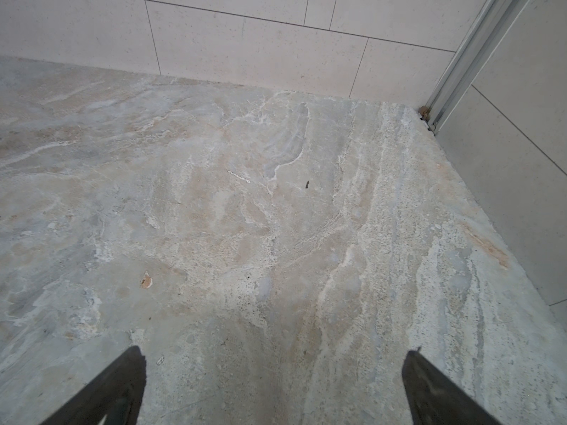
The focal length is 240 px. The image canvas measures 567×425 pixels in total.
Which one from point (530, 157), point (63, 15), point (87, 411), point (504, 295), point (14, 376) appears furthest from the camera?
point (63, 15)

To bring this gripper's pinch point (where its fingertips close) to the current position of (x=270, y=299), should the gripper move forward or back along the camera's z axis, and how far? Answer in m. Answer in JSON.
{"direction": "forward", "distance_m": 0.084}

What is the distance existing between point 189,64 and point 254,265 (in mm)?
316

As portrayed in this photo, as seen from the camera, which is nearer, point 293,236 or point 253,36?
point 293,236

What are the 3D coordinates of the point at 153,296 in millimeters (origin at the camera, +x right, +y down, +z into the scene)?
(-93, 56, 170)

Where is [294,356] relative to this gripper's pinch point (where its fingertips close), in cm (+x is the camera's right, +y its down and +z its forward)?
(0.1, 3.6, 6.3)

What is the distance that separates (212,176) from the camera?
0.25 meters

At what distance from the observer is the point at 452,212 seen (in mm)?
261

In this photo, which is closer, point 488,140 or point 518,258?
point 518,258

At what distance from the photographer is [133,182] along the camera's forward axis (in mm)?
233

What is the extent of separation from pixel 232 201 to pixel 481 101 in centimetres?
38.0

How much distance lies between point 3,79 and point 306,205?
1.399 feet

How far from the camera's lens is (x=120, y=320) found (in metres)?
0.16

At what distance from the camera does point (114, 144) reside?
0.26 m

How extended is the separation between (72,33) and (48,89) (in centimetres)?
7.6

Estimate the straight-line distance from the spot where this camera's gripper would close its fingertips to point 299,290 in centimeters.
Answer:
9.1

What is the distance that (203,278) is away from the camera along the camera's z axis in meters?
0.18

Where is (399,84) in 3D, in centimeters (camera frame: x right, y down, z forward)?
(19.4, -19.8, 40.1)

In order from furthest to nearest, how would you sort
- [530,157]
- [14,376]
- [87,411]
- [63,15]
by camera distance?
[63,15] → [530,157] → [14,376] → [87,411]

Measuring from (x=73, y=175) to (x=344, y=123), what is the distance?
327 mm

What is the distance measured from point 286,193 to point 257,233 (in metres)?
0.06

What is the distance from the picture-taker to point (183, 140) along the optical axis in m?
0.28

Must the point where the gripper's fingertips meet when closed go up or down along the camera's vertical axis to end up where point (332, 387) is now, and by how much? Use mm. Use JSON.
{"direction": "down", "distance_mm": 50}

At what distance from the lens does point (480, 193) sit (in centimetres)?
33.3

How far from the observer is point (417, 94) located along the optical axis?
414 millimetres

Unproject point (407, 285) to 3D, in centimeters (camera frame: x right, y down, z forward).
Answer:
(10.4, 5.8, 19.8)

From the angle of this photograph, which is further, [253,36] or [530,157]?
[253,36]
